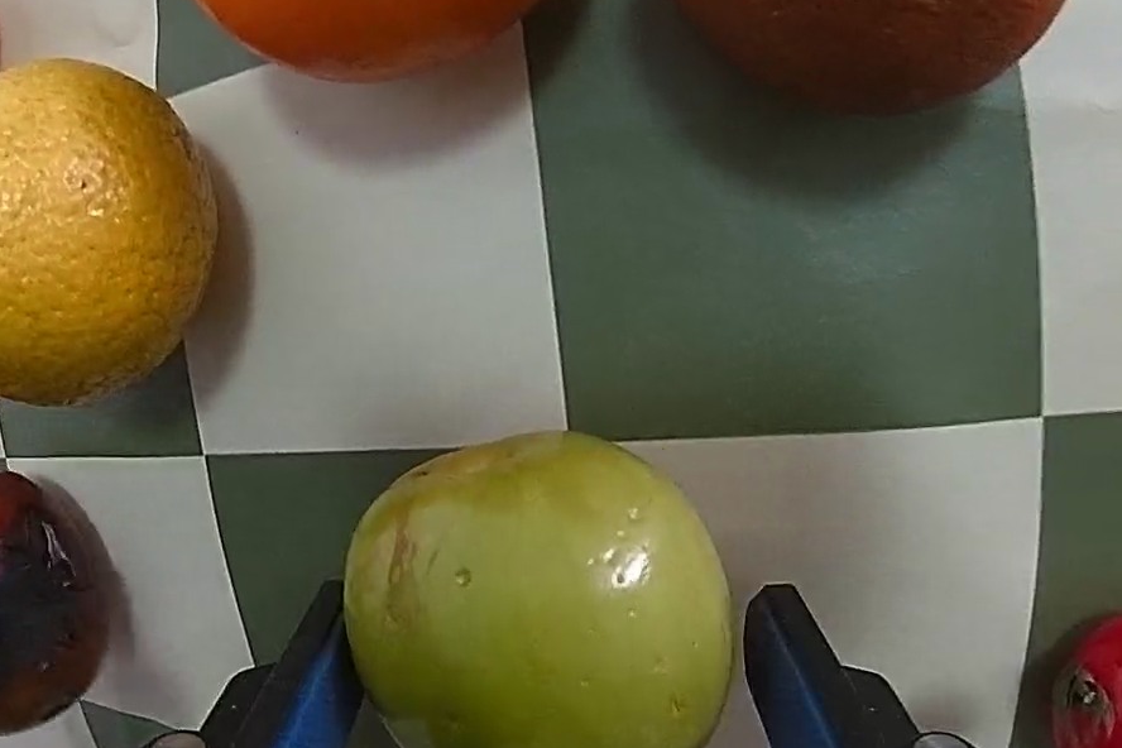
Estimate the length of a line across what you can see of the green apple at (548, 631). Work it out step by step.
Real size ≈ 4.9 cm
Edges: (362, 679), (727, 586)
Size in pixels = √((727 − 362)² + (679 − 586)²) = 377 px
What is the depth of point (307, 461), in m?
0.15
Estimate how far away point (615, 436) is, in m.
0.13
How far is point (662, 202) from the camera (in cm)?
11.9
